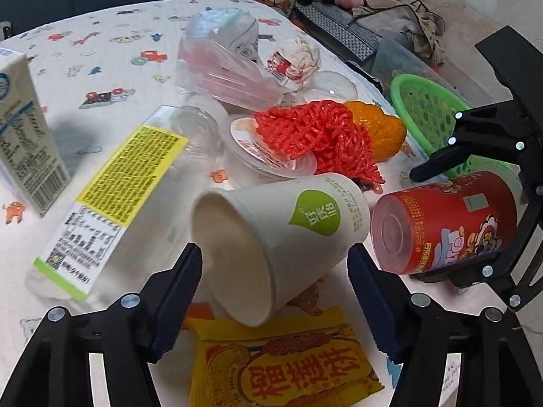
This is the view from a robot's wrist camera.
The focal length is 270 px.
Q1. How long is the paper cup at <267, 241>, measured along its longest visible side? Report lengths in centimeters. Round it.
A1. 10 centimetres

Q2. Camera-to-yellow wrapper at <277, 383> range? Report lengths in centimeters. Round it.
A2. 9 centimetres

